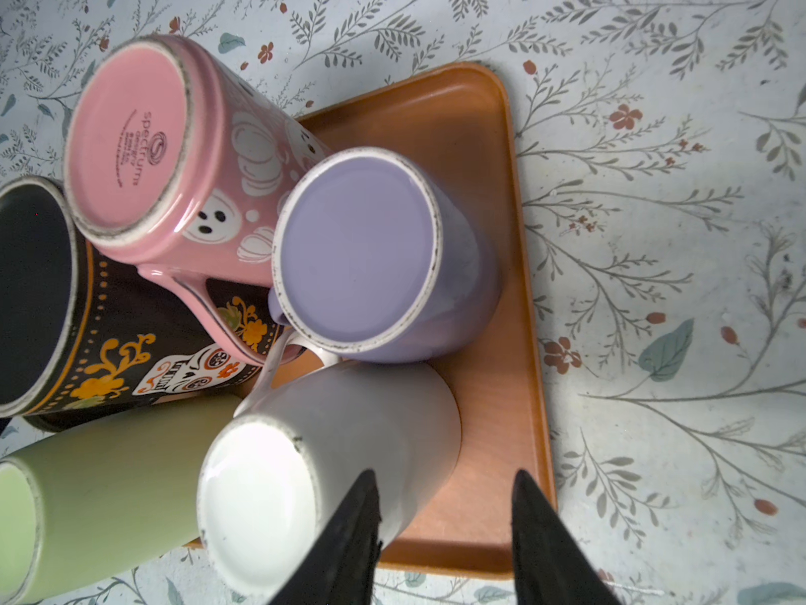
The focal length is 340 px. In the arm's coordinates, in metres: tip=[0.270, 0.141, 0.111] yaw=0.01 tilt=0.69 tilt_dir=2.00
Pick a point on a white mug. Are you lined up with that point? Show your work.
White mug: pixel (359, 417)
Going straight down, the gripper lands at: (499, 420)
Gap right in the image ≈ -0.040 m
Gap up in the image ≈ 0.012 m
Image right, in the arm's axes = (cos(yaw), sin(yaw)) = (cos(0.01), sin(0.01)) = (1.000, 0.010)
Image up, in the arm's axes = (-sin(yaw), cos(yaw)) = (-0.010, 1.000)
Move = gap right × image right + gap up × image up = -0.040 × (1.000, 0.010) + 0.012 × (-0.010, 1.000) = (-0.040, 0.012) m
Target = tip + move = (0.270, 0.141) + (-0.040, 0.012) = (0.230, 0.153) m
Length of the move = √((-0.040)² + 0.012²) = 0.042 m
Lined up (within 0.02 m)? 0.042 ≥ 0.02, so no
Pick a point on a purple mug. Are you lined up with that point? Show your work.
Purple mug: pixel (383, 263)
Going straight down, the gripper lands at: (499, 420)
Gap right in the image ≈ -0.025 m
Gap up in the image ≈ 0.065 m
Image right, in the arm's axes = (cos(yaw), sin(yaw)) = (cos(0.01), sin(0.01)) = (1.000, 0.010)
Image up, in the arm's axes = (-sin(yaw), cos(yaw)) = (-0.010, 1.000)
Move = gap right × image right + gap up × image up = -0.025 × (1.000, 0.010) + 0.065 × (-0.010, 1.000) = (-0.026, 0.065) m
Target = tip + move = (0.270, 0.141) + (-0.026, 0.065) = (0.244, 0.206) m
Length of the move = √((-0.026)² + 0.065²) = 0.070 m
Lined up (within 0.02 m)? 0.070 ≥ 0.02, so no
